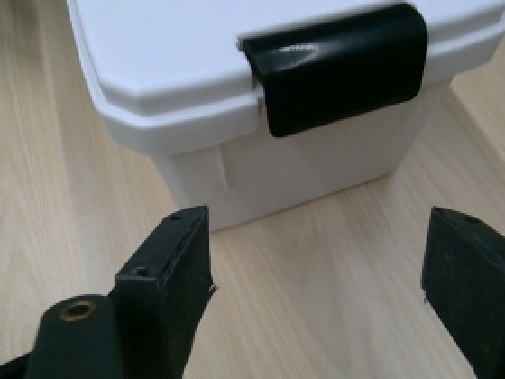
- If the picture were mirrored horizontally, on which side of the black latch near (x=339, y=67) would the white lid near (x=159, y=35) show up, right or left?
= right
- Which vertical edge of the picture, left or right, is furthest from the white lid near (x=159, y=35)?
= right
